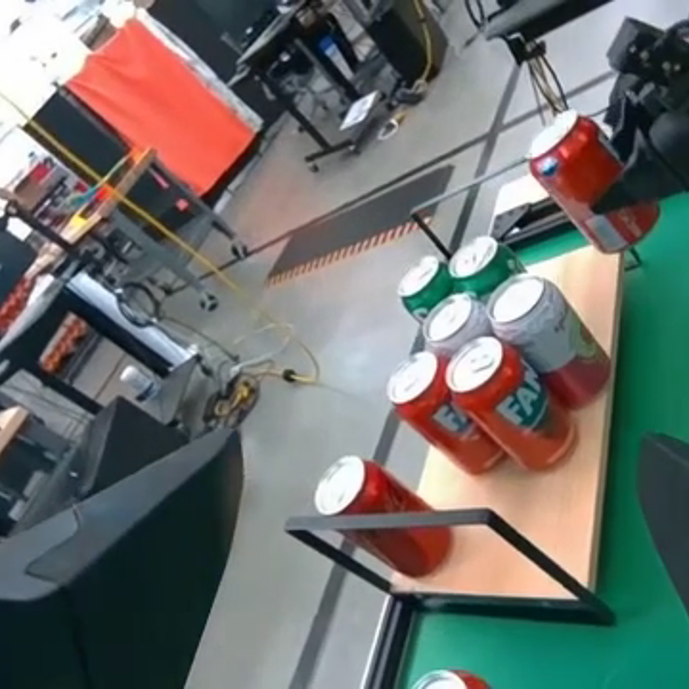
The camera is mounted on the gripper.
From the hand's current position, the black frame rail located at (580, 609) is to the right.
